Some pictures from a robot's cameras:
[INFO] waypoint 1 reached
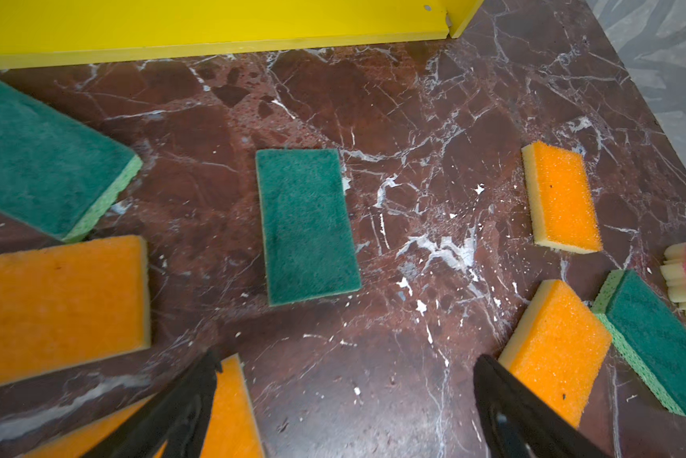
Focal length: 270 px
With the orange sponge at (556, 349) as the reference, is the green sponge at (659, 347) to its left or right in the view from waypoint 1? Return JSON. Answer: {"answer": "right"}
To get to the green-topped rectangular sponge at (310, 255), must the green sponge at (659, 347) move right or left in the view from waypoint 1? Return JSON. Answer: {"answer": "left"}
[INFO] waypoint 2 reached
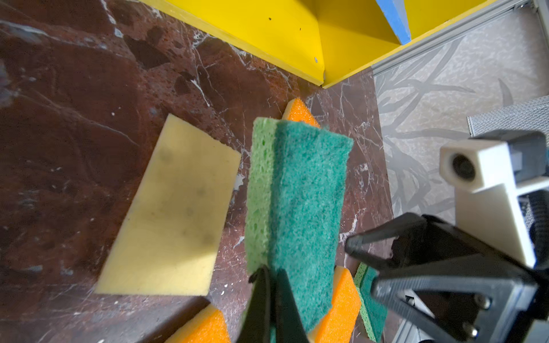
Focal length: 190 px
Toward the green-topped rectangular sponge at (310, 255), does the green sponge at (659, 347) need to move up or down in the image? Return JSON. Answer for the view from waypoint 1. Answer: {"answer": "up"}
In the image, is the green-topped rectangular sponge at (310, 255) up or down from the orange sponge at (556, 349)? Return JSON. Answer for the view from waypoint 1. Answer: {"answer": "up"}
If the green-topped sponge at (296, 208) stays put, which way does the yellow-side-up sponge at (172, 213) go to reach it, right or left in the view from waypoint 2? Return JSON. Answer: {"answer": "right"}
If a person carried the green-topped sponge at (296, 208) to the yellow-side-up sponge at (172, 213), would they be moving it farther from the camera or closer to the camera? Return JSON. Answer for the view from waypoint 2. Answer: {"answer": "farther"}
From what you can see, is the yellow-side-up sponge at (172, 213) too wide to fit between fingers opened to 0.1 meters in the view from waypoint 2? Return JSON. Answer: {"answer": false}
